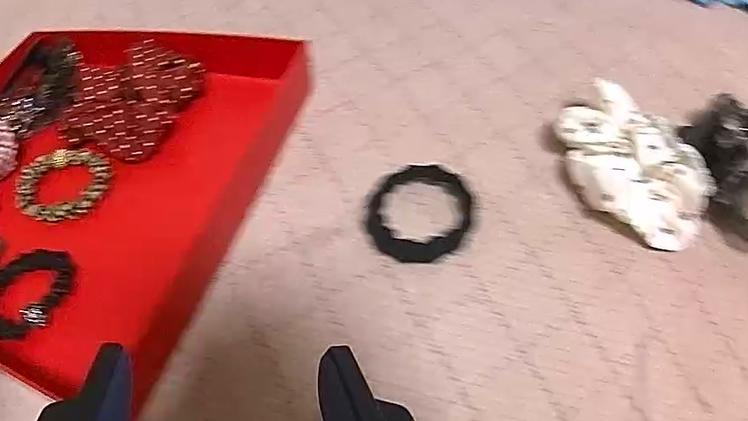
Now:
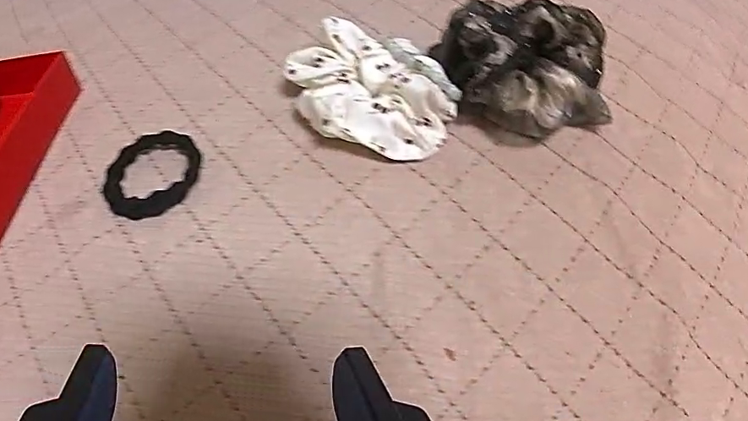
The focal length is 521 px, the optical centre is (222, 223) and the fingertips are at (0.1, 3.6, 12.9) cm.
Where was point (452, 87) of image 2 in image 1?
[712, 186]
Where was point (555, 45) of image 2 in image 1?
out of view
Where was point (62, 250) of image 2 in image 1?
[316, 284]
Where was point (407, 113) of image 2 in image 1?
[676, 204]
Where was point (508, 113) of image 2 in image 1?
[747, 221]
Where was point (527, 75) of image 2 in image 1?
out of view
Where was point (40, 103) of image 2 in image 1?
[287, 98]
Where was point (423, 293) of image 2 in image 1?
[675, 392]
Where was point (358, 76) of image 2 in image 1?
[631, 152]
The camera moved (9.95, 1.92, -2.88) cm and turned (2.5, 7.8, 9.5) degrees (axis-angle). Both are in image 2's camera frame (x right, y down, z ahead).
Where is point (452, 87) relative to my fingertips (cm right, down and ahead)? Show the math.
In image 1: (712, 186)
Lens distortion: too large to triangulate
Depth: about 23.9 cm
Right of the camera: about 11.6 cm
Down from the camera: about -6.9 cm
Offset = (right, down, depth) - fingertips = (11.6, -6.9, 23.9) - (0.1, 3.6, 12.9) = (11.5, -10.5, 11.0) cm
Would the fingertips close on that exact spot? no
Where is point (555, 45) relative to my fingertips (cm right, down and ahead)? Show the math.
In image 1: out of view, so can't triangulate
Depth: about 22.0 cm
Right of the camera: about 17.4 cm
Down from the camera: about -9.3 cm
Offset = (right, down, depth) - fingertips = (17.4, -9.3, 22.0) - (0.1, 3.6, 12.9) = (17.3, -12.9, 9.1) cm
Would the fingertips close on that exact spot? no
